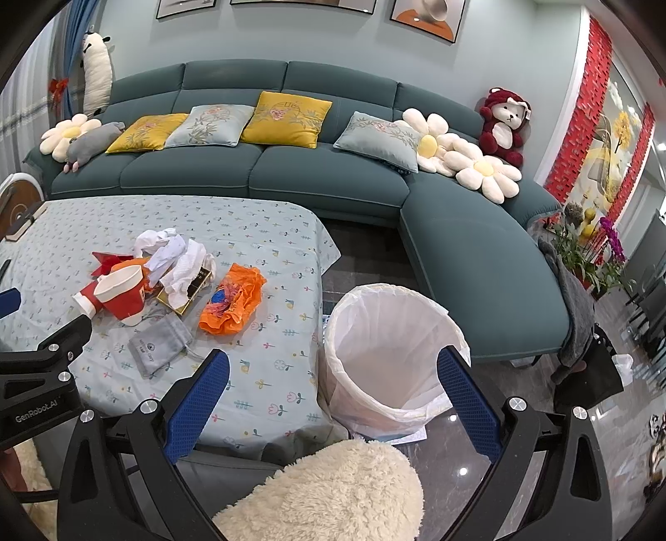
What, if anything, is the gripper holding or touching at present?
The gripper does not appear to be holding anything.
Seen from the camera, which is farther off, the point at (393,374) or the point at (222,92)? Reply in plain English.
That would be the point at (222,92).
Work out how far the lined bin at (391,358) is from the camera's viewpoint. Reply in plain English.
Somewhere near 53.9 centimetres.
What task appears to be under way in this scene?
Apparently clearing rubbish from a table into a bin.
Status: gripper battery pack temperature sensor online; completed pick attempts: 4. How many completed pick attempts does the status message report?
The status message reports 4 completed pick attempts.
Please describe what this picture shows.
The picture shows a living room with a large teal sectional sofa bearing cushions and plush toys, a cloth-covered table with crumpled items on it, and a white-lined bin beside the table, viewed past black gripper parts with blue pads.
